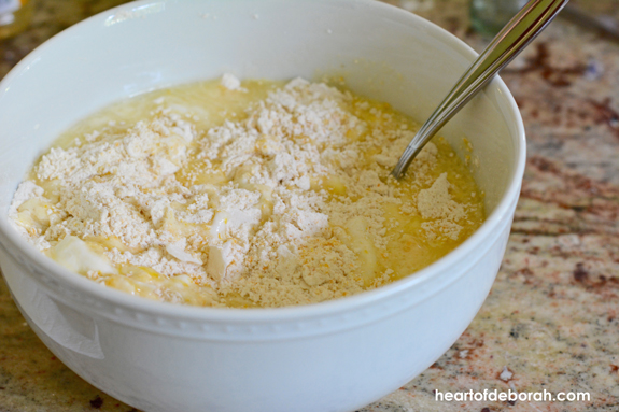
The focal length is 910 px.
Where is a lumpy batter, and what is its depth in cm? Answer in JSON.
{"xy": [245, 197], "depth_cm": 40.5}
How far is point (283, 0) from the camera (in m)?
0.463
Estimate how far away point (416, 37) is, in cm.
44.0
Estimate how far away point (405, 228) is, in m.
0.397
